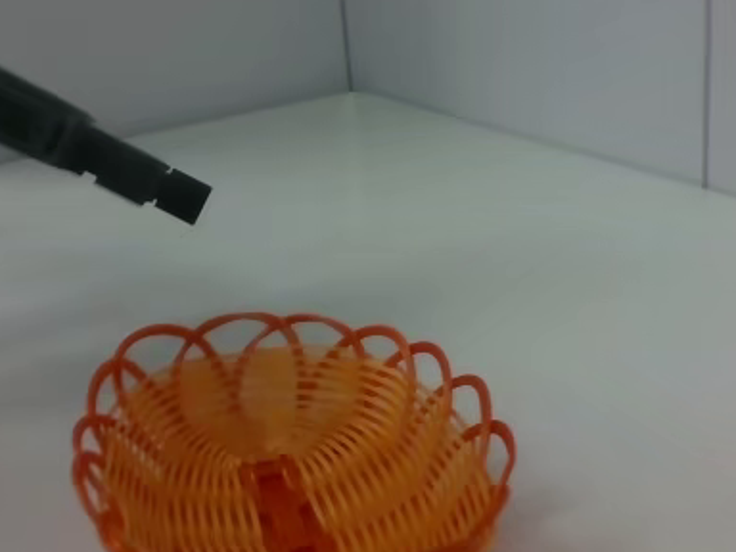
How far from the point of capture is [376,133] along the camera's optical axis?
85.5 cm

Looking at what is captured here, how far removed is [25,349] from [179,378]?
144 millimetres

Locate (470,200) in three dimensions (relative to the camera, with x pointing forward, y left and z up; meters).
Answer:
(0.687, -0.061, 0.045)

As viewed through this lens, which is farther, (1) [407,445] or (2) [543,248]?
(2) [543,248]

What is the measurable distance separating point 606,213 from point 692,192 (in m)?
0.058

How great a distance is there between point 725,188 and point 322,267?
0.236 meters

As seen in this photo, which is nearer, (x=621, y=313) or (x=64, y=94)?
(x=621, y=313)

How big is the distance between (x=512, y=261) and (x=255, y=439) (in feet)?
0.715

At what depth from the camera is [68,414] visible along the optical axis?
0.470 meters

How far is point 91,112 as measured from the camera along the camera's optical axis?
890 mm

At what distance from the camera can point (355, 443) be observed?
1.320 feet

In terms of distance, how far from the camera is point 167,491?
1.235ft

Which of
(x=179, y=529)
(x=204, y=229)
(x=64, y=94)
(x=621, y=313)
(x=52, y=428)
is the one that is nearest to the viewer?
(x=179, y=529)

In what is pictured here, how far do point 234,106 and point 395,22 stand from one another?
15.1cm

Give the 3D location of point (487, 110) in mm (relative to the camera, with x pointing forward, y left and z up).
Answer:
(833, -86, 120)

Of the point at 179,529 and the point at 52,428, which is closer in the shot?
the point at 179,529

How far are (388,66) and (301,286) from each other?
1.315 ft

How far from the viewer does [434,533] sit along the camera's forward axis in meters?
0.350

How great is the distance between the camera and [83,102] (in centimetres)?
88.5

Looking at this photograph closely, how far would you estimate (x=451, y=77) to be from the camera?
864mm

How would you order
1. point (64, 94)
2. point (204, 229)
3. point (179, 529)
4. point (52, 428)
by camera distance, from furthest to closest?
1. point (64, 94)
2. point (204, 229)
3. point (52, 428)
4. point (179, 529)

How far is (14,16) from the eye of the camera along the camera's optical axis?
841 mm

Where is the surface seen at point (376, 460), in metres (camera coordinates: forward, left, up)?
(0.390, -0.003, -0.061)
